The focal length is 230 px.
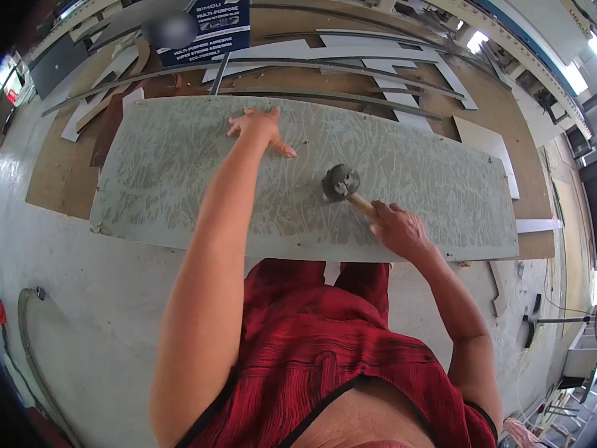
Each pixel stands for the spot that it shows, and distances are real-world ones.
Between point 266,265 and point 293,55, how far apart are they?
62.0cm

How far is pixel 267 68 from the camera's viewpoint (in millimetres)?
559

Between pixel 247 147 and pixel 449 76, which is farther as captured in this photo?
pixel 449 76

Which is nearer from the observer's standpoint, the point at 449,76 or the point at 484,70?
the point at 449,76

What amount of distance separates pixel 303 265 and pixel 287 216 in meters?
0.178

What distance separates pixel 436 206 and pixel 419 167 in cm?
10.5

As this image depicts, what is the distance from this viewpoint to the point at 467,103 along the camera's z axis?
618 millimetres

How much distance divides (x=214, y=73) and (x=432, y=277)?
0.736 metres

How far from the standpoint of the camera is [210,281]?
8.33 inches

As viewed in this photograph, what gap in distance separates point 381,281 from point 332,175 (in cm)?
35.5

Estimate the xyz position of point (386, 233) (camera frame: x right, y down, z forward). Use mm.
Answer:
(152, 18, 378)

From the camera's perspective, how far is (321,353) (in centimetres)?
21.3

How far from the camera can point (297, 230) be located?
1.382ft

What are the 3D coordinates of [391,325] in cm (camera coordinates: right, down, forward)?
(44.4, 50.3, 97.9)

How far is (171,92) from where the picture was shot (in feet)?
1.606

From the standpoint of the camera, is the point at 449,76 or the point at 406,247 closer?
the point at 406,247

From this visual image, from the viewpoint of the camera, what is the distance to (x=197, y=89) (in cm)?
51.4

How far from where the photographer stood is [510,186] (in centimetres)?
55.9

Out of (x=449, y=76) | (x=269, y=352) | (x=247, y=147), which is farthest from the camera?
(x=449, y=76)

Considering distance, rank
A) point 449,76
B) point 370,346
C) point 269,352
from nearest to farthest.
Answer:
point 269,352 → point 370,346 → point 449,76

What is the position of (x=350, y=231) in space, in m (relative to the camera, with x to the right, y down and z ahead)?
(0.101, 0.014, 0.436)

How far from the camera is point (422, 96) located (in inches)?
23.11

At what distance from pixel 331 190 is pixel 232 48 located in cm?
58.7
